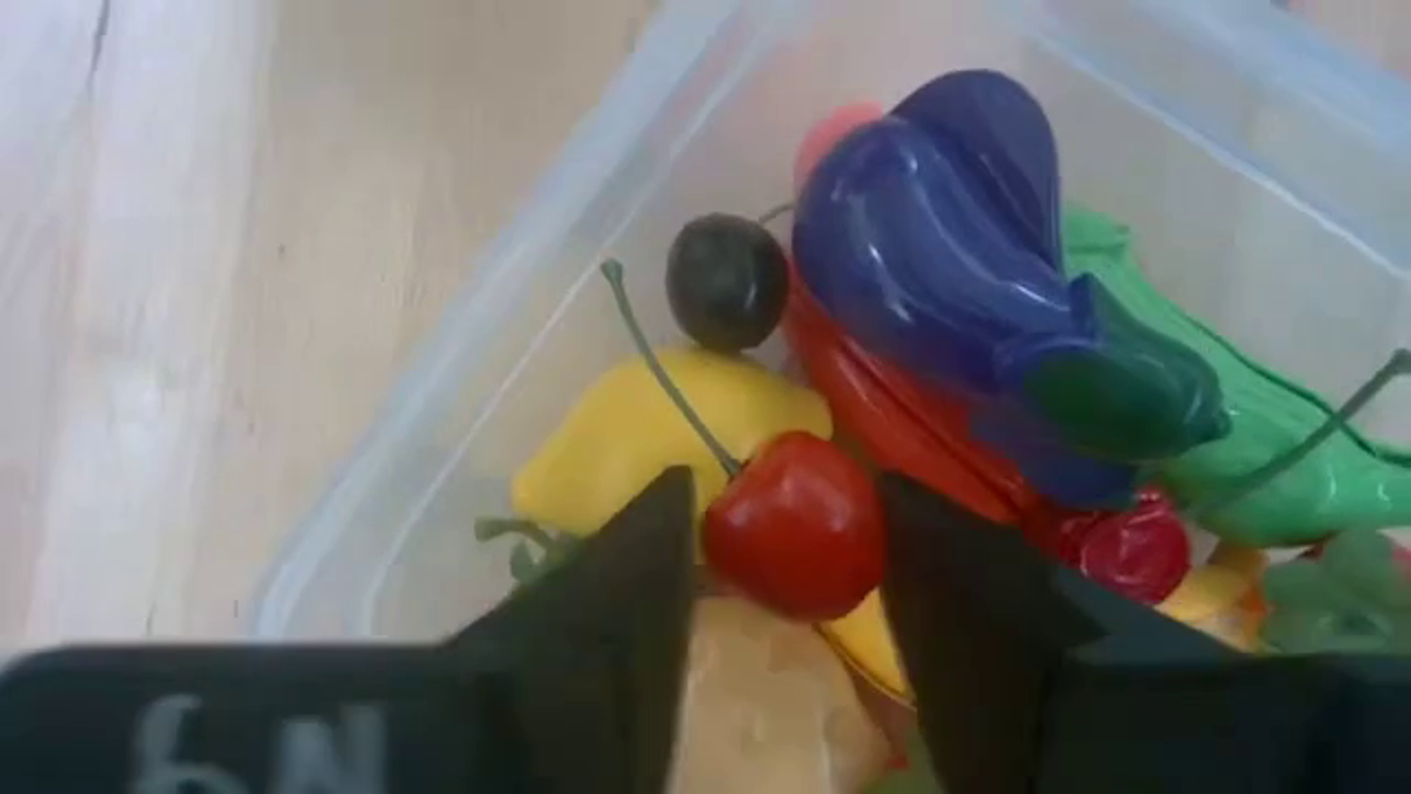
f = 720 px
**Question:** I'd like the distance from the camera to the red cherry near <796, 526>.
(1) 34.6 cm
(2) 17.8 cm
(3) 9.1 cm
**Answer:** 3

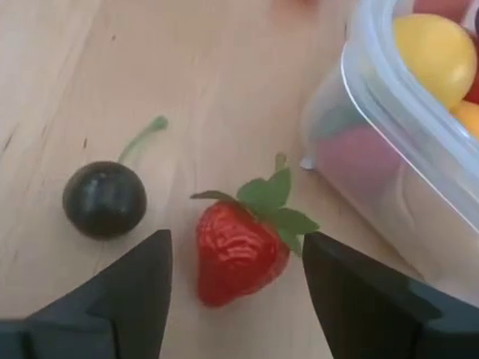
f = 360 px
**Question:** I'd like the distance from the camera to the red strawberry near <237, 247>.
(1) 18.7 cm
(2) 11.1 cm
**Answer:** 2

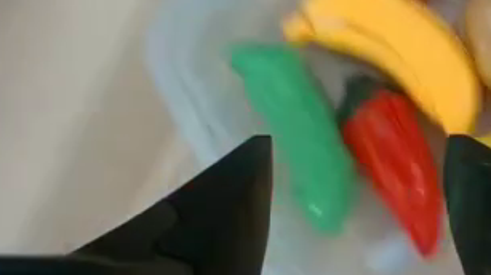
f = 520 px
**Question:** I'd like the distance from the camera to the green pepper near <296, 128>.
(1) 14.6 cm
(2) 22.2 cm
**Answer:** 2

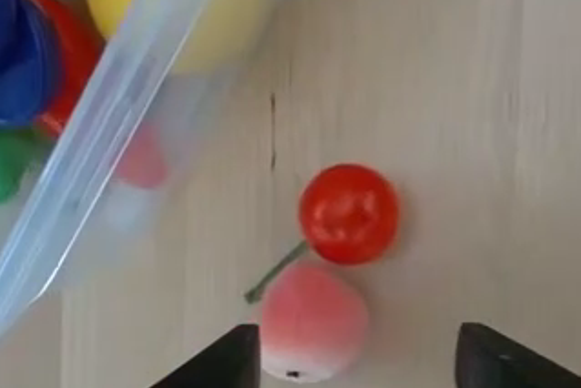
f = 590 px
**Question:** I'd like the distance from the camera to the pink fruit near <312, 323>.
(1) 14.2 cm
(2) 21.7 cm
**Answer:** 1

